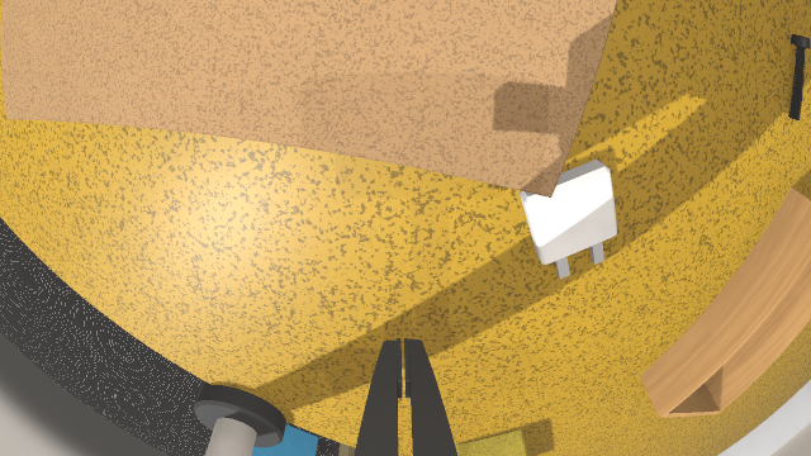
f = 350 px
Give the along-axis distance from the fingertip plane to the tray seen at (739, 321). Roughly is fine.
3 centimeters

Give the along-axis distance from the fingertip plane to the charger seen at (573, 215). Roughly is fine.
5 centimeters

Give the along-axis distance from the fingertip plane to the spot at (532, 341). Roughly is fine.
7 centimeters

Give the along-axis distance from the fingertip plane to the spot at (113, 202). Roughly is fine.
7 centimeters

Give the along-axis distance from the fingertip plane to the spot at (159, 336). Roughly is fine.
7 centimeters

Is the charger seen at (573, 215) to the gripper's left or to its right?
right

